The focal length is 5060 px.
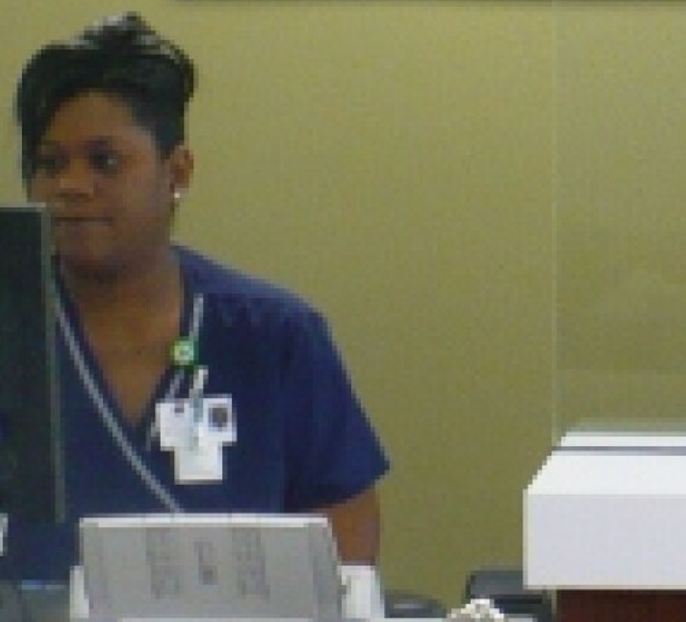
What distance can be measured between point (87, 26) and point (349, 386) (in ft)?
5.15

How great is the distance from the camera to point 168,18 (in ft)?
30.5

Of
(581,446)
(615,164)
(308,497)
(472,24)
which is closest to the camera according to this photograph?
(581,446)

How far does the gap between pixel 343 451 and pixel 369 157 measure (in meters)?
1.59

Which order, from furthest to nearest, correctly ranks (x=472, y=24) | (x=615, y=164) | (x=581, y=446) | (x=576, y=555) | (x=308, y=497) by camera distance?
(x=472, y=24) > (x=308, y=497) > (x=615, y=164) > (x=581, y=446) > (x=576, y=555)

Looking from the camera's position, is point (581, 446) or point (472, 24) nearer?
point (581, 446)

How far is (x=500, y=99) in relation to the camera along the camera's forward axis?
9249 millimetres

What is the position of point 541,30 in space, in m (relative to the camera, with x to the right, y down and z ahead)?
(0.36, -0.51, 9.21)

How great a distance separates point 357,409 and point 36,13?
1.78 m

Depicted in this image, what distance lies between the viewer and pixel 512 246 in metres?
9.30

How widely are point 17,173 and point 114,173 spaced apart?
3.71 ft

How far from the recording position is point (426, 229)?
30.5 ft

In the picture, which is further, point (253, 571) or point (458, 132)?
point (458, 132)

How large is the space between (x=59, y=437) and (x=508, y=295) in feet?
12.2

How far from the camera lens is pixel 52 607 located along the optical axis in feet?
18.3

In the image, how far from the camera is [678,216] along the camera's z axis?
5487 millimetres

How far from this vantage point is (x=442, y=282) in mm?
9317

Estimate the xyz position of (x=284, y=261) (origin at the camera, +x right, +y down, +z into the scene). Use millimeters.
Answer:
(-108, -91, 9357)

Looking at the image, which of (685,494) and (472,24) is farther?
(472,24)

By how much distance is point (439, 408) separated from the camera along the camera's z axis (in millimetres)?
9377

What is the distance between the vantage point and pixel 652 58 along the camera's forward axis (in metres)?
5.54

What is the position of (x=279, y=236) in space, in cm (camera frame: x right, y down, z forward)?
(-12, -14, 935)

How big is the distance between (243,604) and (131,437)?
2.82m
